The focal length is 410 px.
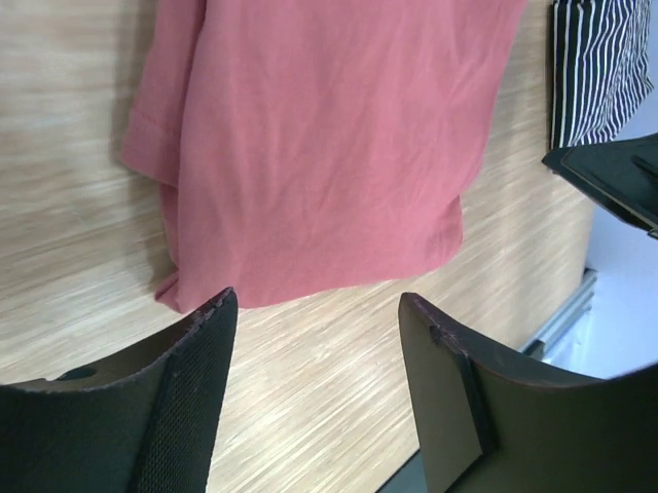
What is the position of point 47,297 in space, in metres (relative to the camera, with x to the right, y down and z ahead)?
(-0.111, 0.019, 0.157)

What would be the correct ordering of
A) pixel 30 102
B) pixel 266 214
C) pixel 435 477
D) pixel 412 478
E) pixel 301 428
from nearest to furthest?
1. pixel 435 477
2. pixel 30 102
3. pixel 266 214
4. pixel 301 428
5. pixel 412 478

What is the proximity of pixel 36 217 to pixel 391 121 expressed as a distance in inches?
6.62

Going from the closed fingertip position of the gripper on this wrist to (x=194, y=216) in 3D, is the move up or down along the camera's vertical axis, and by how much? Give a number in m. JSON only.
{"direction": "up", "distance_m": 0.032}

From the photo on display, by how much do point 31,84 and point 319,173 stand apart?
116 mm

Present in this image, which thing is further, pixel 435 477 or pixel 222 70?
pixel 222 70

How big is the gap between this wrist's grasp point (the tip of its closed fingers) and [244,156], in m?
0.070

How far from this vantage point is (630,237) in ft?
2.022

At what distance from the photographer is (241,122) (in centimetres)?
16.6

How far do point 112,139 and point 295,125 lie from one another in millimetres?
75

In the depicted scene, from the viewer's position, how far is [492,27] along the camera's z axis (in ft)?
0.799

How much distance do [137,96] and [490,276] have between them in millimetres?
365

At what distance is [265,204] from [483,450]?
139 mm

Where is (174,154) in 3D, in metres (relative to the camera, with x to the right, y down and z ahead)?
(-0.062, -0.037, 0.159)

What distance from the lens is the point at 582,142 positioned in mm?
426

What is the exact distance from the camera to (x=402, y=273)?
274 mm

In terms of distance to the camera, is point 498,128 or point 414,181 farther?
point 498,128

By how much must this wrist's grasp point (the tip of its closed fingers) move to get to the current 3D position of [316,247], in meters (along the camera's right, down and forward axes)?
(-0.004, -0.019, 0.064)

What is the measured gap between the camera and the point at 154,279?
0.184 meters

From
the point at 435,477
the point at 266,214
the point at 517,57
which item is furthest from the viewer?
the point at 517,57

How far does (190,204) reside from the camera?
0.540 feet

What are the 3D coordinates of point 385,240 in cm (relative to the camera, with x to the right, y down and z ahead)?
(3.3, -0.5, 24.6)

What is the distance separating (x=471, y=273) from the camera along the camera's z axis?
38.3 centimetres

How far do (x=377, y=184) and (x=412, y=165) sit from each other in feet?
0.097

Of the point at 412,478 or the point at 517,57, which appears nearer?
the point at 517,57

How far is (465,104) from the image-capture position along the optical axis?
0.835 ft

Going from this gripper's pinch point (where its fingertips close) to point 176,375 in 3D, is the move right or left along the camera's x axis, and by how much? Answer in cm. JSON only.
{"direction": "left", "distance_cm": 2.9}
